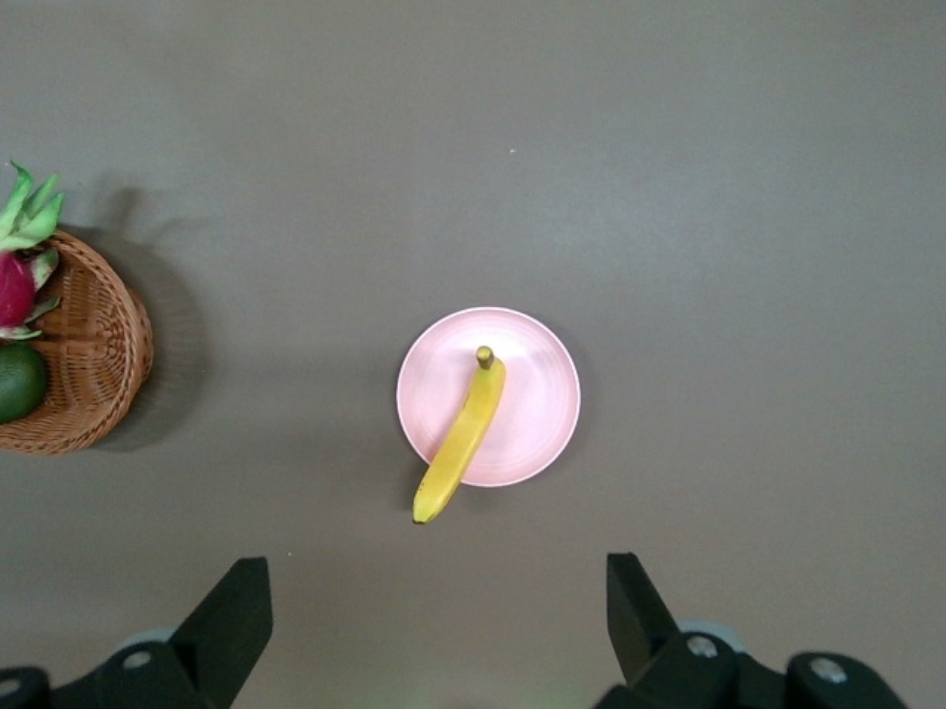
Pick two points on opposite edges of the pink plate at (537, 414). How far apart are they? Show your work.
Actual size ≈ 19.9 cm
Edge pixels: (408, 351), (569, 438)
Apparent size = √((569 - 408)² + (438 - 351)²) = 183 px
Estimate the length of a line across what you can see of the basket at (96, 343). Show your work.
Actual size ≈ 20.9 cm
Edge pixels: (61, 453), (109, 265)
Apparent size = √((109 - 61)² + (453 - 265)²) = 194 px
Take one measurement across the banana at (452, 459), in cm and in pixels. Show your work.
Actual size ≈ 18.1 cm
Edge pixels: (426, 521), (495, 358)
Apparent size = √((495 - 426)² + (521 - 358)²) = 177 px
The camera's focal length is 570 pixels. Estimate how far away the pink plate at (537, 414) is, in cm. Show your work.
Depth = focal length · actual size / apparent size = 570 · 19.9 / 183 = 62.0 cm
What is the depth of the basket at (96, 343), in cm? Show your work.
Depth = focal length · actual size / apparent size = 570 · 20.9 / 194 = 61.4 cm
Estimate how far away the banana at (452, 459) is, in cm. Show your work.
Depth = focal length · actual size / apparent size = 570 · 18.1 / 177 = 58.3 cm
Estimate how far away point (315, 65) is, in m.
0.605
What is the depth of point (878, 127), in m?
0.580
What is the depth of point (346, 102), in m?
0.608
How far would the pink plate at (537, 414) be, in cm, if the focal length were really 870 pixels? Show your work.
Depth = focal length · actual size / apparent size = 870 · 19.9 / 183 = 94.6 cm
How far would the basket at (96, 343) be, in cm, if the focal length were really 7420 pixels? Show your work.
Depth = focal length · actual size / apparent size = 7420 · 20.9 / 194 = 799.4 cm
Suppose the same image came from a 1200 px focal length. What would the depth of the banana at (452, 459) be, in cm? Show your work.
Depth = focal length · actual size / apparent size = 1200 · 18.1 / 177 = 122.7 cm
